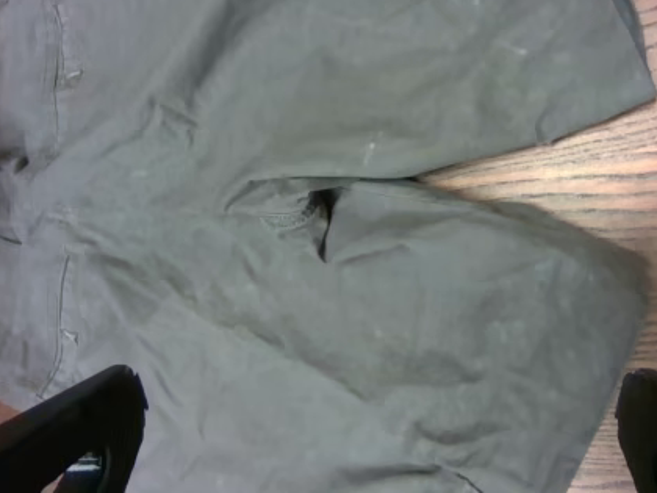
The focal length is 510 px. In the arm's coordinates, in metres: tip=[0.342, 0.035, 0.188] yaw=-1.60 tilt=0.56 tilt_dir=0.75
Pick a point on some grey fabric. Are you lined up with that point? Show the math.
Grey fabric: pixel (373, 329)
Spot straight below the gripper: (528, 261)
Error right in the image ≈ -0.094 m
Error up in the image ≈ -0.049 m
Image right, in the arm's axes = (cos(yaw), sin(yaw)) = (cos(-1.60), sin(-1.60)) = (-0.029, -1.000)
Image up, in the arm's axes = (-sin(yaw), cos(yaw)) = (1.000, -0.029)
Move = error right * image right + error up * image up = -0.094 * (-0.029, -1.000) + (-0.049) * (1.000, -0.029) = (-0.046, 0.095) m
Goal = tip + move = (0.342, 0.035) + (-0.046, 0.095) = (0.296, 0.130) m
Distance to move = sqrt((-0.046)^2 + 0.095^2) = 0.106 m
Lined up (within 0.02 m)? 0.106 >= 0.02, so no
